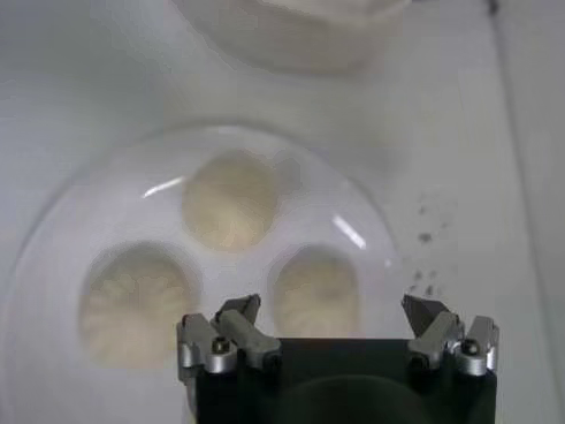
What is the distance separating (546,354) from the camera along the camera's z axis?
401 mm

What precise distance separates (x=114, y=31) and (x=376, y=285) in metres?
0.339

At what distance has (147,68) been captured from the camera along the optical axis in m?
0.364

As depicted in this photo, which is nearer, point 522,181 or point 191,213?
point 191,213

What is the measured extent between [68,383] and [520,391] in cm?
42.5

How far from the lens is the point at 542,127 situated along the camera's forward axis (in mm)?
435

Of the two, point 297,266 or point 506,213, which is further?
point 506,213

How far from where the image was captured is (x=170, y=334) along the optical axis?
1.014ft

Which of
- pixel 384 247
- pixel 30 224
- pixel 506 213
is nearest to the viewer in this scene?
pixel 30 224

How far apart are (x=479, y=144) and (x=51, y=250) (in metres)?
0.449

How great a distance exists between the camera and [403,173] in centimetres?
40.3

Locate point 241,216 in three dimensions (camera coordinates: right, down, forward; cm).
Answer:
(-3.6, 0.4, 34.3)

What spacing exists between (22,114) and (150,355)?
0.221m

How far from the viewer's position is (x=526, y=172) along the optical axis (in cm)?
45.1

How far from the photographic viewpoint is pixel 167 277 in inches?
12.56

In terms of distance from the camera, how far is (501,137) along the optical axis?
456 millimetres

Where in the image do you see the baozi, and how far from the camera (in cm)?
(230, 201), 34.3 cm

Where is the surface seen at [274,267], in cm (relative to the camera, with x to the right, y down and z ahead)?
(-0.6, 5.0, 34.1)
